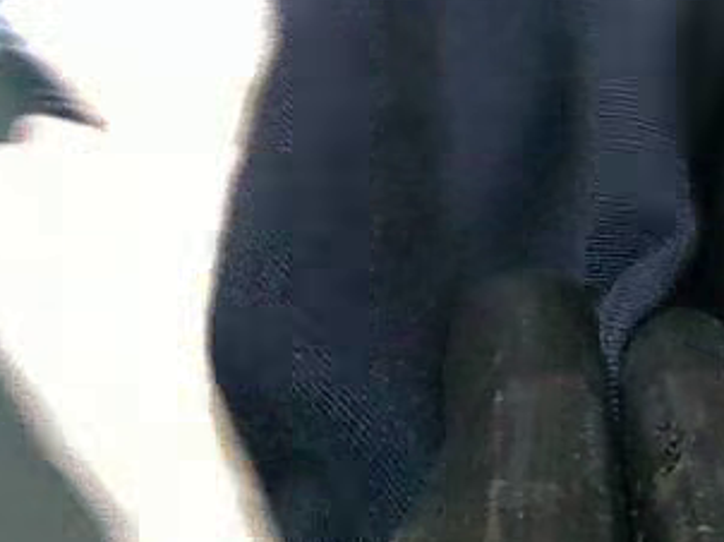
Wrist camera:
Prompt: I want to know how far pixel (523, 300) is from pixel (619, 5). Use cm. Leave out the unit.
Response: 4

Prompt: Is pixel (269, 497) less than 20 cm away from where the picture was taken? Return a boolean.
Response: True

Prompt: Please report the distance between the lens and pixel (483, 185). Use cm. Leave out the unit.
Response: 10

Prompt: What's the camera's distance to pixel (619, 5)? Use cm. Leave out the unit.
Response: 10

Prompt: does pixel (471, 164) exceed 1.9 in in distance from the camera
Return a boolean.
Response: True

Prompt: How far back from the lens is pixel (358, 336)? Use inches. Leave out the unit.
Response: 4

